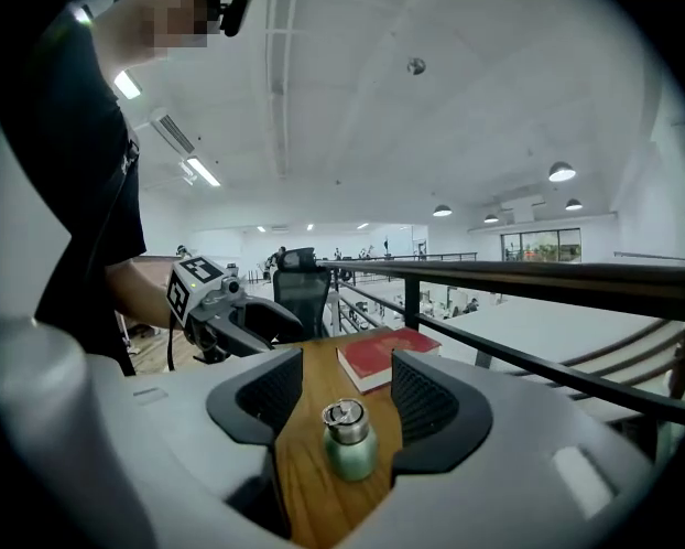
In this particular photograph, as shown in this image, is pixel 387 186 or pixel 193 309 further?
pixel 387 186

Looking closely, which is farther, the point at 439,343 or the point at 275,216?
the point at 275,216

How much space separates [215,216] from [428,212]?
6.03m

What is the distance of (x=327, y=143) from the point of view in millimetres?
2732

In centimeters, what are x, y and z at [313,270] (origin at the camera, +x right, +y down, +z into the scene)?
(-19.7, -2.6, 110.3)

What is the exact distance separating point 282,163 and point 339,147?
1299mm

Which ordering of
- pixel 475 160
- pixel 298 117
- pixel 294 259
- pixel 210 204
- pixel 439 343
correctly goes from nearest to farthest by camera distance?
pixel 439 343
pixel 294 259
pixel 298 117
pixel 475 160
pixel 210 204

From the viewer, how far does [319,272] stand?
1.08 meters

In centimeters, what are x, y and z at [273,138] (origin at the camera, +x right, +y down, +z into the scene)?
(-123.9, -240.7, 230.7)

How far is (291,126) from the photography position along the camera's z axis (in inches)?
86.39

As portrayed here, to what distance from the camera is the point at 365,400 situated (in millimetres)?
309

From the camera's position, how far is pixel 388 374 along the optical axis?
349 millimetres

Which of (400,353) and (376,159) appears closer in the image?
(400,353)

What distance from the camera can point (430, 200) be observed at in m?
4.42

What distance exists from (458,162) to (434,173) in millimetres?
690

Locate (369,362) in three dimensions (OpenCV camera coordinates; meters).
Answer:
(0.066, 0.216, 0.379)

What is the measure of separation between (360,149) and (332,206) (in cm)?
159.6

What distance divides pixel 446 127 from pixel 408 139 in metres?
0.76

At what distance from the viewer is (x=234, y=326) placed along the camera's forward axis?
0.17 meters

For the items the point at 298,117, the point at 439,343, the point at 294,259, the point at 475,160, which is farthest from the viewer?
the point at 475,160

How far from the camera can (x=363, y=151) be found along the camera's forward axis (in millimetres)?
2963

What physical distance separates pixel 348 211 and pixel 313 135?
2.06m

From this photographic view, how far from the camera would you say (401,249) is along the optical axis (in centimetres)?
527.9
